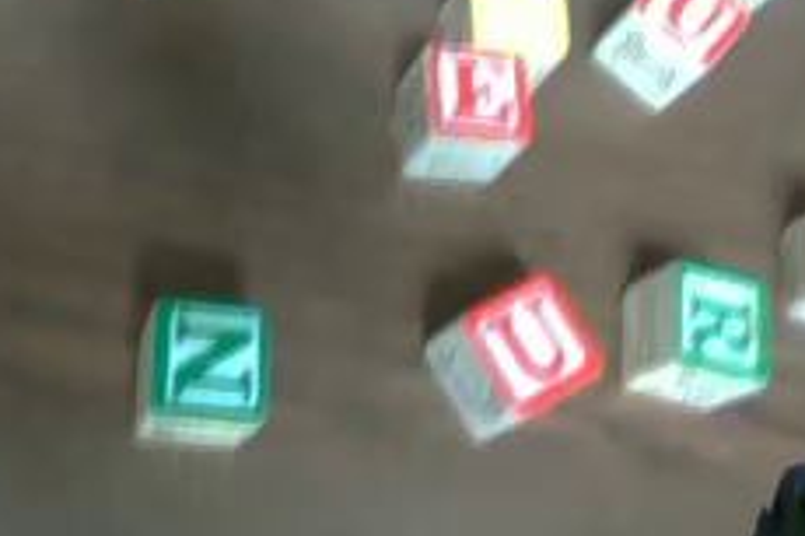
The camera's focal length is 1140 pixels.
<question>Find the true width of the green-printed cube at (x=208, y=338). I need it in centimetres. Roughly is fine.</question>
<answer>3 centimetres, roughly.</answer>
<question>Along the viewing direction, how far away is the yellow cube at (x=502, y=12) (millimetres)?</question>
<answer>Maybe 337 millimetres.</answer>
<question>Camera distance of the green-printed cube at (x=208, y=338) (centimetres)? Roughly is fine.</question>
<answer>The green-printed cube at (x=208, y=338) sits about 28 centimetres away.</answer>
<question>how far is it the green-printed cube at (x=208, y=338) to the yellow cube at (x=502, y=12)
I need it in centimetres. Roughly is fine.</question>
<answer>I'd say 13 centimetres.</answer>
